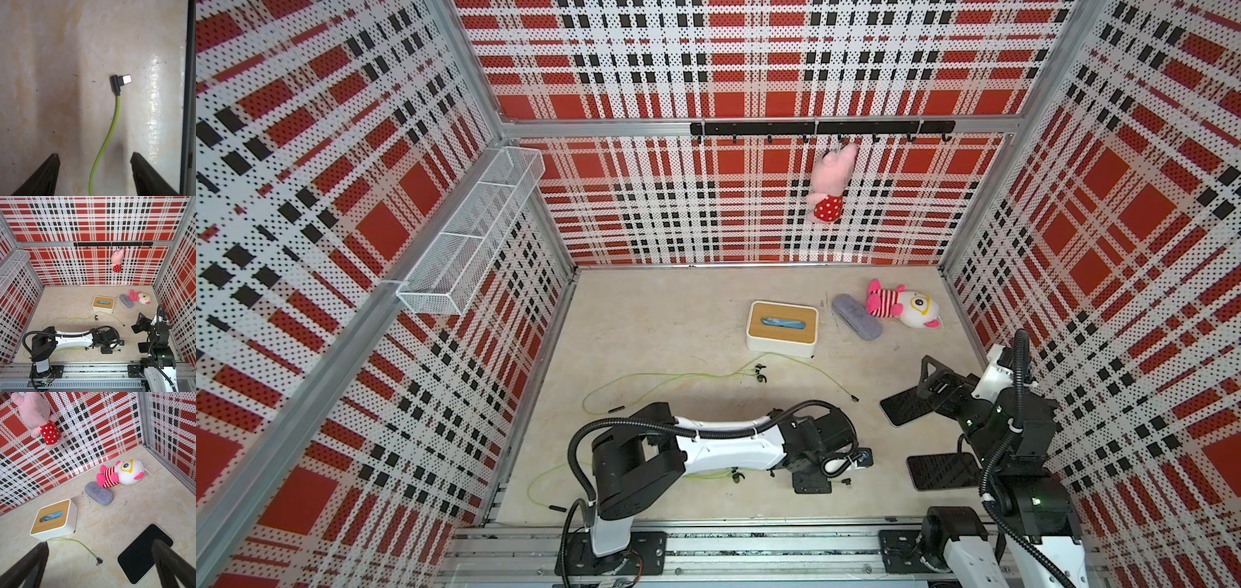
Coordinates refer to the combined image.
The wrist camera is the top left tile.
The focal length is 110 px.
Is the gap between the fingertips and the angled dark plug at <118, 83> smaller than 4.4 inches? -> Yes.
